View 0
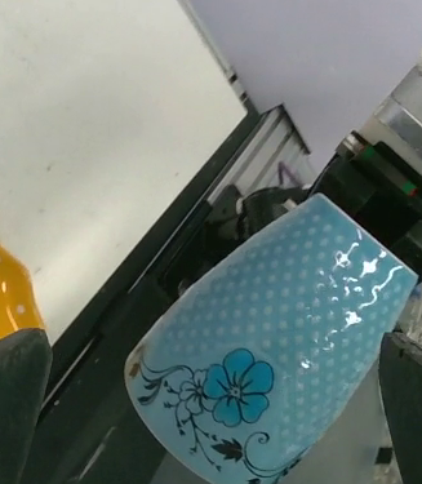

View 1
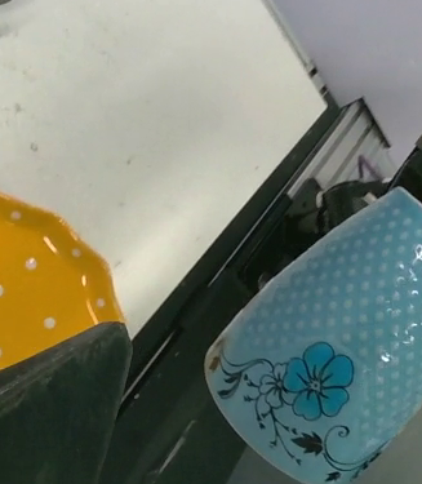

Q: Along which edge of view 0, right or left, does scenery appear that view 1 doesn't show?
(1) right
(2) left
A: 1
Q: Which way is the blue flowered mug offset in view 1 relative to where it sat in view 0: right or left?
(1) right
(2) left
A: 1
